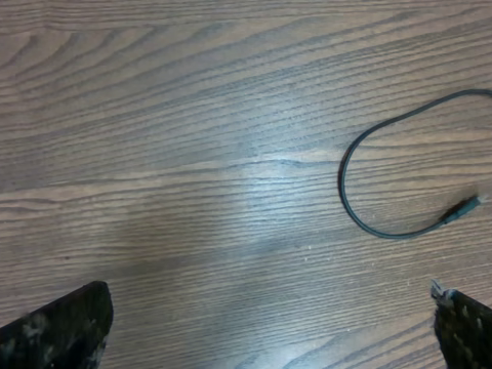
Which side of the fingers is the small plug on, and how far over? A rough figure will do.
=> right: 181 mm
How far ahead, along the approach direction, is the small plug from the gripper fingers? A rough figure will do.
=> 203 mm
